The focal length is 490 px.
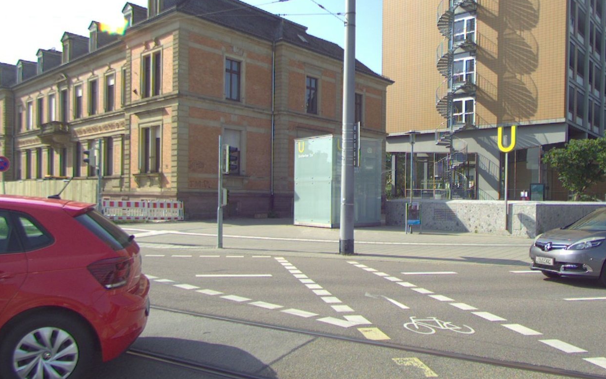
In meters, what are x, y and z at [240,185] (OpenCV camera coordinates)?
(-3.75, -0.26, 29.64)

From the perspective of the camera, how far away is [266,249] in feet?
49.6

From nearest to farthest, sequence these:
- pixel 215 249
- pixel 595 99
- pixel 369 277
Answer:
pixel 369 277
pixel 215 249
pixel 595 99

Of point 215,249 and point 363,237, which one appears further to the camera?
point 363,237

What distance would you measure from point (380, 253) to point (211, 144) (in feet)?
53.6

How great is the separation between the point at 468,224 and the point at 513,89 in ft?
81.0

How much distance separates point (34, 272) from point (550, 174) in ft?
147

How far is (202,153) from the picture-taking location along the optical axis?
2763cm

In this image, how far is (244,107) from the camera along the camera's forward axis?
29607 millimetres

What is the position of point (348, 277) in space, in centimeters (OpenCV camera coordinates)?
(90, 170, 964)

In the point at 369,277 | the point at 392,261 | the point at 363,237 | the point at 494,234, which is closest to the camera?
the point at 369,277

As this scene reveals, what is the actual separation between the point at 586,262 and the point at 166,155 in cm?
2245

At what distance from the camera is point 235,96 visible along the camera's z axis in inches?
1183

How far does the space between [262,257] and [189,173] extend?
15.1 metres

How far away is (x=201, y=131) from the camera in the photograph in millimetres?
27641

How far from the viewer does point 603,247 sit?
9035mm

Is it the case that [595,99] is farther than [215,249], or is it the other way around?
[595,99]

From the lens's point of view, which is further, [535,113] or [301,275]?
[535,113]

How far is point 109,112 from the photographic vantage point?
33.9 metres

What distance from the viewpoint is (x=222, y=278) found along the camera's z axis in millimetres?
9218

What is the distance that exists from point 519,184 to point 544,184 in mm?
8081

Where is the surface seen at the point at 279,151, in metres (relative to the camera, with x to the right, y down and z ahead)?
(-1.48, -2.29, 31.07)

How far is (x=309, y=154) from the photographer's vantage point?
2359 cm
